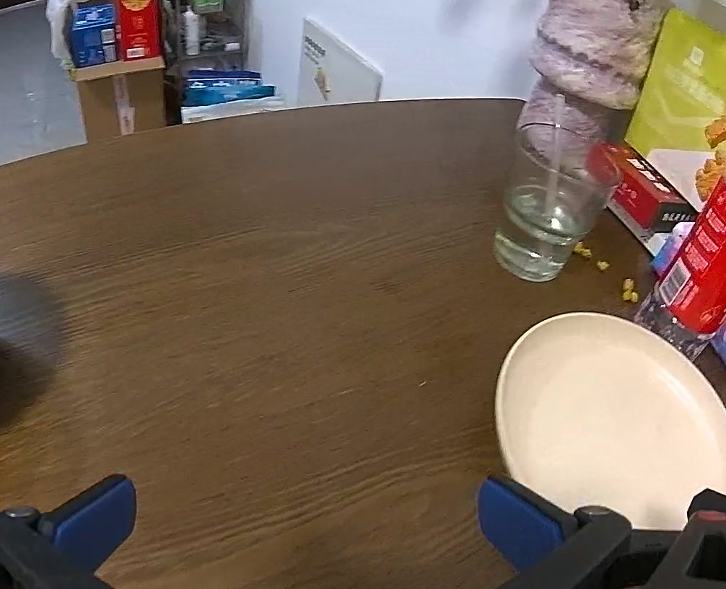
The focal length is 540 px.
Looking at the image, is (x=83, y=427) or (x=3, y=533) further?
(x=83, y=427)

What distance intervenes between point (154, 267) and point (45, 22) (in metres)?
3.717

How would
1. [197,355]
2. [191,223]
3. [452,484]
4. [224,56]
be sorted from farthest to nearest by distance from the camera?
[224,56] → [191,223] → [197,355] → [452,484]

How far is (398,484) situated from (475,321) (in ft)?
0.462

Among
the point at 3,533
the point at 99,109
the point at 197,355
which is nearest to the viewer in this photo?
the point at 3,533

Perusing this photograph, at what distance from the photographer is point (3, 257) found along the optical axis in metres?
0.354

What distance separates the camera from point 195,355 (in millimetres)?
319

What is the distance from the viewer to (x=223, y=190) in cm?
44.1

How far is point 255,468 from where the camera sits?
0.273m

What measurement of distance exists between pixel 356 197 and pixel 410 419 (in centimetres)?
21.9

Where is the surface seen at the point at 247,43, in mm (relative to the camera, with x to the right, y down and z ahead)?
(-393, -916, 1777)

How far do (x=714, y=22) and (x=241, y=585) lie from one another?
0.623 meters

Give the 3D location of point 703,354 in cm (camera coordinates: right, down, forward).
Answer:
(29.4, 4.4, 39.6)

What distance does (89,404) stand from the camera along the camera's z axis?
0.923 feet

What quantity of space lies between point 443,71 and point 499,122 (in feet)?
1.020

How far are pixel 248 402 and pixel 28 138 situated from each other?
2.113 metres

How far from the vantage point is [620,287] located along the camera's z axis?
0.435m

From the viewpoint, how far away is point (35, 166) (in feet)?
1.450

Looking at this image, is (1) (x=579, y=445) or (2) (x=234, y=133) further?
(2) (x=234, y=133)

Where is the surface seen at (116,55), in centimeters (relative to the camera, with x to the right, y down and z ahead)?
(-77.3, -79.6, 150.3)

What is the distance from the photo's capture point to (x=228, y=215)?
1.377ft

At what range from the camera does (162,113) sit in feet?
5.640
